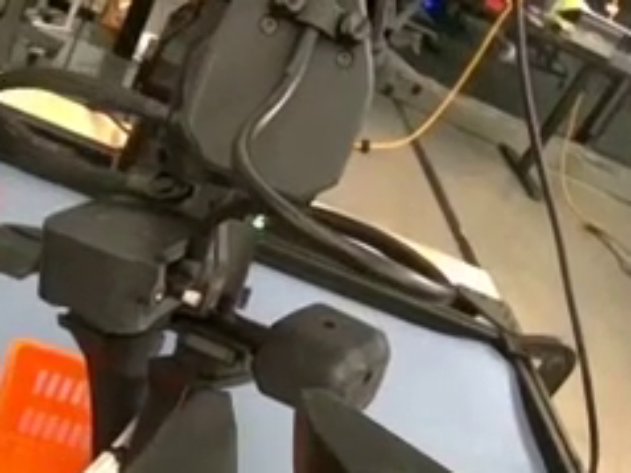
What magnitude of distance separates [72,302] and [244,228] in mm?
74

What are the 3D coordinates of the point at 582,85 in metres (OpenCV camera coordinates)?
(1.266, -0.721, 4.417)

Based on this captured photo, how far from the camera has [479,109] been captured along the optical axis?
187.40 inches

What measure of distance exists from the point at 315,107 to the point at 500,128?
15.278 ft

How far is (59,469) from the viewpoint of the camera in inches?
16.96

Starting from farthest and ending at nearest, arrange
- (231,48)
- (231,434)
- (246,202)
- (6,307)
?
(6,307), (246,202), (231,48), (231,434)

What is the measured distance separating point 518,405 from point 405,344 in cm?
10.5

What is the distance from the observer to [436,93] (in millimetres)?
4634

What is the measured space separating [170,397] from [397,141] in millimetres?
3703

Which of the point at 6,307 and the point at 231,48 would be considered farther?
the point at 6,307

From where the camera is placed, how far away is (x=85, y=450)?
17.61 inches

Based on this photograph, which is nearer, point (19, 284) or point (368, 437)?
point (368, 437)

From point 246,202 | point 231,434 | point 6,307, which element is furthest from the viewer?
point 6,307

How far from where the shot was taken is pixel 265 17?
281mm

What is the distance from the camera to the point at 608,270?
3916 mm

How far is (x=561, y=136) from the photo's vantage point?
5.19 meters

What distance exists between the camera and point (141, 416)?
0.33m

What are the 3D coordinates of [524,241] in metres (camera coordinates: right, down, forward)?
(0.843, 0.027, 3.705)

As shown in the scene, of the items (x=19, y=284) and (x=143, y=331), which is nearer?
(x=143, y=331)

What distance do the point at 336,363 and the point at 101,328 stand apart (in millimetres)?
88

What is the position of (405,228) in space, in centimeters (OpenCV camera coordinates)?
(31.2, -2.5, 321.9)

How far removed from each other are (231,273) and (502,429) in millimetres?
415

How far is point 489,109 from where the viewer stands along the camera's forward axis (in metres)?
4.77
